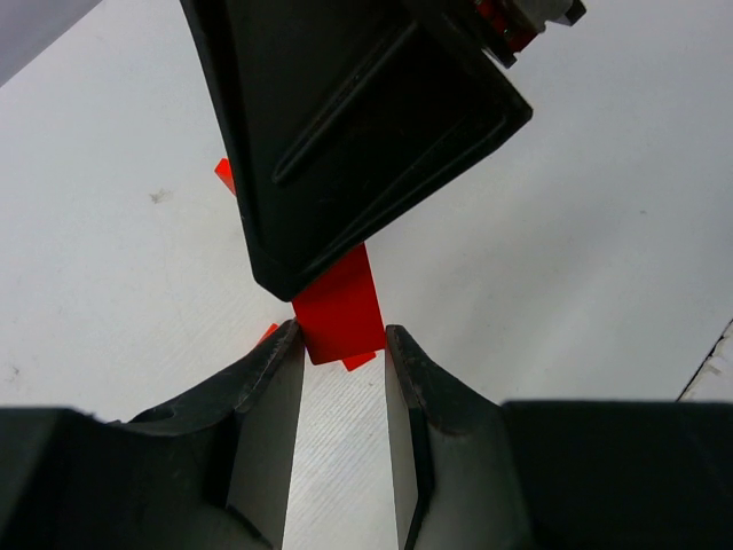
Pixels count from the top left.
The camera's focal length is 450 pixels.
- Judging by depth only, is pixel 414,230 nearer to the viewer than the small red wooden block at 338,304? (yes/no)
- No
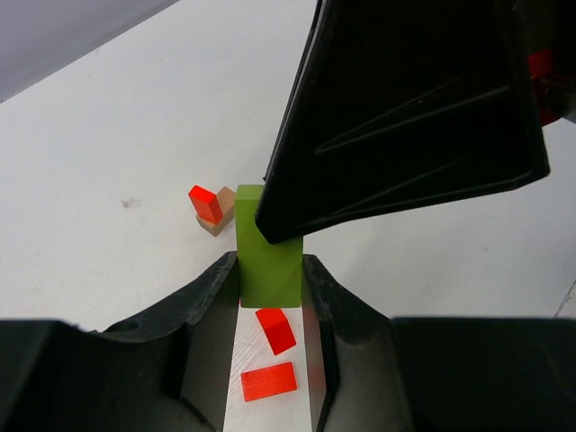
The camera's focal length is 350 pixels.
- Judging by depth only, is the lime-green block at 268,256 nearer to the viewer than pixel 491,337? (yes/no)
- No
